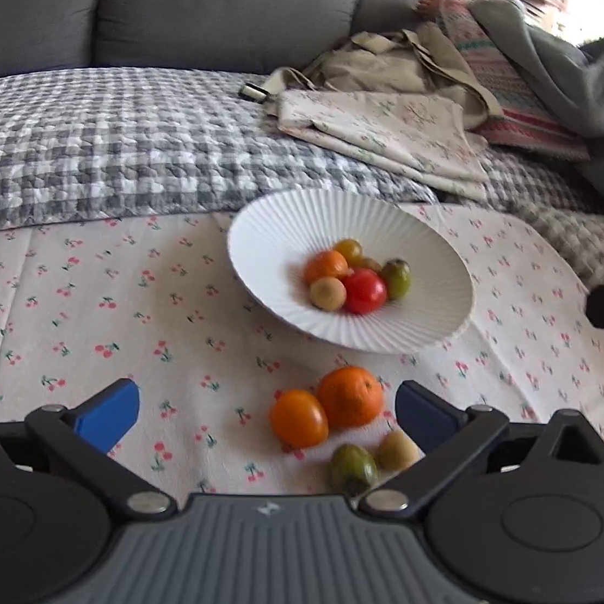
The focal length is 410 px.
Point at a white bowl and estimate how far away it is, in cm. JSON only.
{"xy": [300, 227], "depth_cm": 38.6}
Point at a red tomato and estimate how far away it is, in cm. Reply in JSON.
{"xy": [364, 291], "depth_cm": 31.5}
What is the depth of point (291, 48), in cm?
76.3
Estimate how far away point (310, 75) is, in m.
0.750
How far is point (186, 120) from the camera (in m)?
0.466
